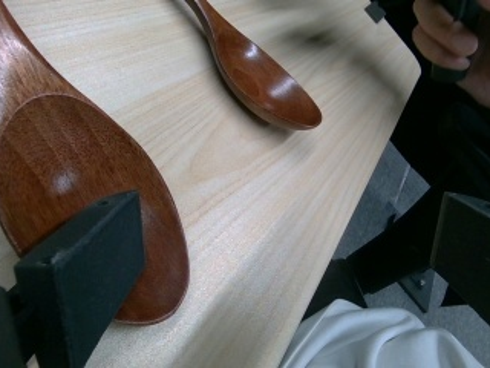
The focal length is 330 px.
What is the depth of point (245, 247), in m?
0.127
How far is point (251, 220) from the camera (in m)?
0.135
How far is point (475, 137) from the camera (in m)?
0.316
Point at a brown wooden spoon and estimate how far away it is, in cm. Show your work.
Location: (68, 160)
Opposite edges: (0, 218), (106, 115)
Size in the image = √((106 − 0)² + (218 − 115)²) = 148 px
Real size ≈ 3.3 cm
Depth = focal length × real size / size in the image = 330 × 3.3 / 148 = 7.4 cm
